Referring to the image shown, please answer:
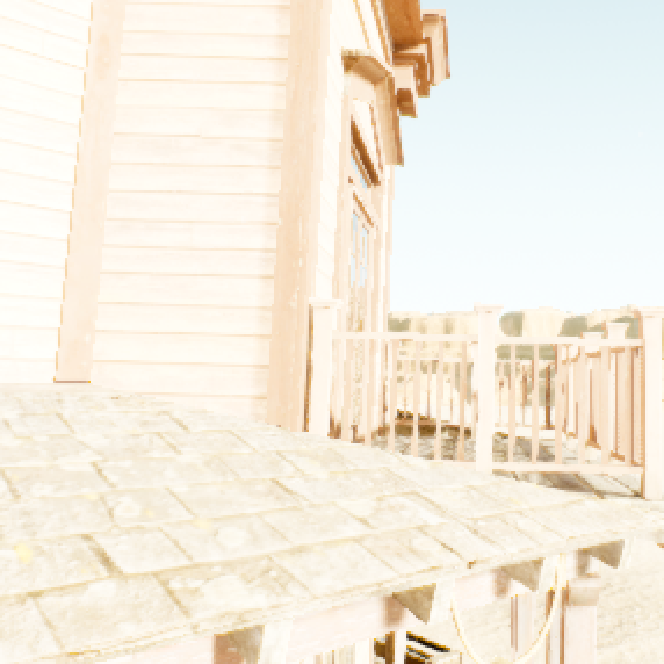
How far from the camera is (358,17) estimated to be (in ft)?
19.1

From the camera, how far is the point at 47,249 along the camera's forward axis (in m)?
4.32

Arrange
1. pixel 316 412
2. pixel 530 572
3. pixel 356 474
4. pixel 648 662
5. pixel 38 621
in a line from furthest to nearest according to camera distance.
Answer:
pixel 648 662 → pixel 316 412 → pixel 356 474 → pixel 530 572 → pixel 38 621

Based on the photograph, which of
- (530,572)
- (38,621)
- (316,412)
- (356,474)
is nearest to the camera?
(38,621)

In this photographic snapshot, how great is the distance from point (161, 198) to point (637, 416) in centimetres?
308

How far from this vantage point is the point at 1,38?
421 cm

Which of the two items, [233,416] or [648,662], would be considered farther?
[648,662]

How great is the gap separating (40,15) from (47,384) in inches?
79.1

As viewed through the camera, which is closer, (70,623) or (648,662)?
(70,623)

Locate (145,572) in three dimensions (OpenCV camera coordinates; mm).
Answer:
(-555, 741, 2522)

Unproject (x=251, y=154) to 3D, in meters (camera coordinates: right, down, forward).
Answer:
(-0.43, -1.03, 4.36)

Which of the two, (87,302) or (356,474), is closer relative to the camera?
(356,474)

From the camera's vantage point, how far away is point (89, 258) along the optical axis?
14.5 feet

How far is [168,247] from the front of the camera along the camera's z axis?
441 cm

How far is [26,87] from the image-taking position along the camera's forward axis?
427cm

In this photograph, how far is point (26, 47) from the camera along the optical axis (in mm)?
4271

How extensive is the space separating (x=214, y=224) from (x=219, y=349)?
0.71m

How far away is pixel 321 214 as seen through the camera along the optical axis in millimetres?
4731

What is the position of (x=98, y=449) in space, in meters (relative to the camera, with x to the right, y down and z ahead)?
(-0.97, 0.49, 3.49)

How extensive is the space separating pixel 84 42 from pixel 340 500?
9.80 feet

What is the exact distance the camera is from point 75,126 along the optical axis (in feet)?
14.5

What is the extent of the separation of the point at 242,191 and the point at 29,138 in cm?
113

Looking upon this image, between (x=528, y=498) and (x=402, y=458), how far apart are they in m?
0.70
